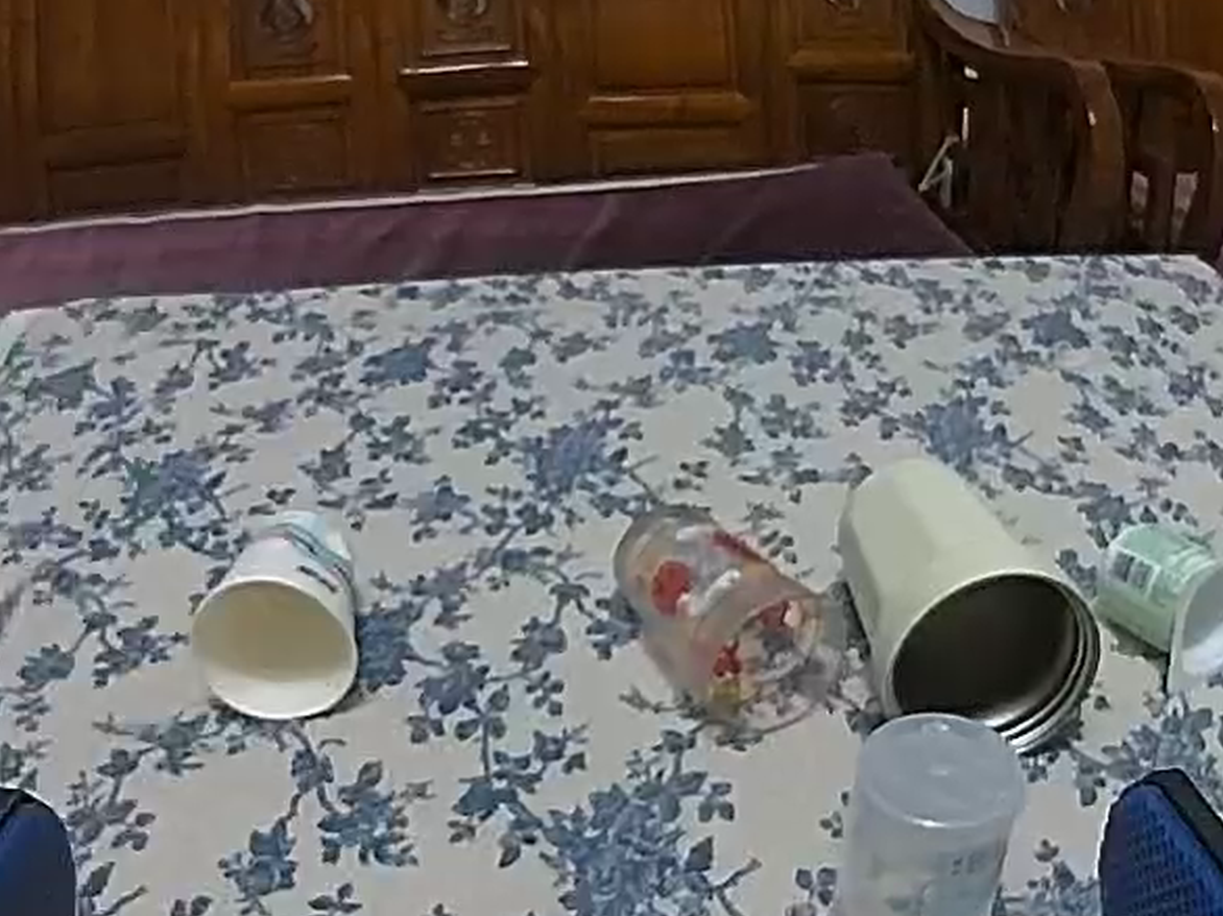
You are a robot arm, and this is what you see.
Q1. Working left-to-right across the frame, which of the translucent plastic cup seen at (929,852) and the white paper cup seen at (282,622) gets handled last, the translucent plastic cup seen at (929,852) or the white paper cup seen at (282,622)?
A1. the translucent plastic cup

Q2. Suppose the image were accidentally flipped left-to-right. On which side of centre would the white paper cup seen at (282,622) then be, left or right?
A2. right

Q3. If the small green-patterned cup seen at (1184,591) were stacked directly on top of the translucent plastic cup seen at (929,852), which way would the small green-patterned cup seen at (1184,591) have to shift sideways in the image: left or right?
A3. left

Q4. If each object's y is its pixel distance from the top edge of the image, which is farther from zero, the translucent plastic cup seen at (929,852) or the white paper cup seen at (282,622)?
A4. the translucent plastic cup

